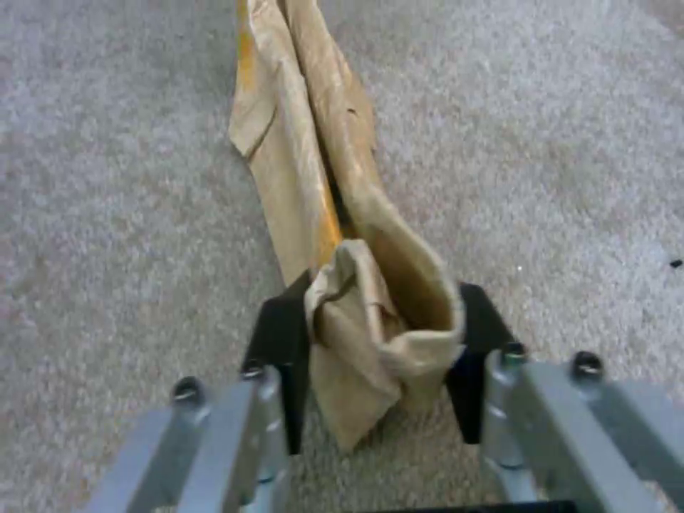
i need the depth for the spot at pixel column 587, row 157
Answer in metres. Answer in JSON.
Answer: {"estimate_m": 0.202}
i need the depth for the spot at pixel column 65, row 120
Answer in metres. Answer in JSON.
Answer: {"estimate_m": 0.170}
i need the depth for the spot at pixel column 291, row 382
Answer in metres. Answer in JSON.
Answer: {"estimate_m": 0.079}
i need the depth for the spot at pixel column 130, row 112
Answer in metres. Answer in JSON.
Answer: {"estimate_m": 0.177}
i need the depth for the spot at pixel column 23, row 284
Answer in metres. Answer in JSON.
Answer: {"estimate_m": 0.131}
